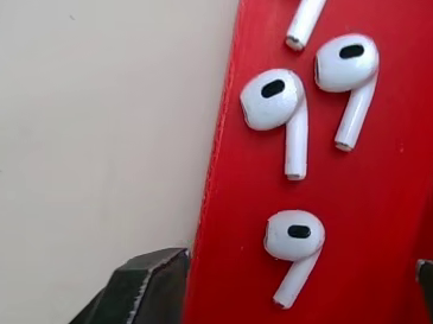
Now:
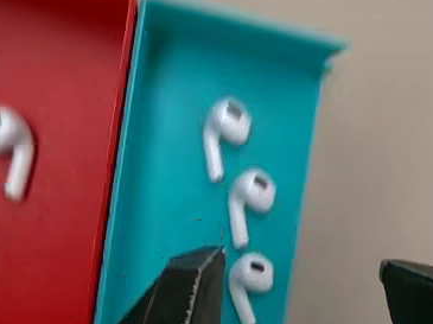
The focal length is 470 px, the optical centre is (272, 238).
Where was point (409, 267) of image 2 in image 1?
on the gripper
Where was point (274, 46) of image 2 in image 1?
out of view
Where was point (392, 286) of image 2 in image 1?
on the gripper
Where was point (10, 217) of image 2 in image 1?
[334, 170]
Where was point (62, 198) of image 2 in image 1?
[394, 150]
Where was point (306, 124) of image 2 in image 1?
out of view
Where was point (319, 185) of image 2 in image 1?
out of view
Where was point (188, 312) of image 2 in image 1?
on the gripper
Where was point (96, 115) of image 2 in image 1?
out of view
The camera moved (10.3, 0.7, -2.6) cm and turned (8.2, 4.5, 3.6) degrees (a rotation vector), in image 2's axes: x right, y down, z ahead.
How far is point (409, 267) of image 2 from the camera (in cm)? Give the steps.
Same point in image 1: it moves with the camera, so can't triangulate
Estimated depth: about 8.9 cm
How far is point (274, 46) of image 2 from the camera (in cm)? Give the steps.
Same point in image 1: out of view, so can't triangulate
Estimated depth: about 17.0 cm
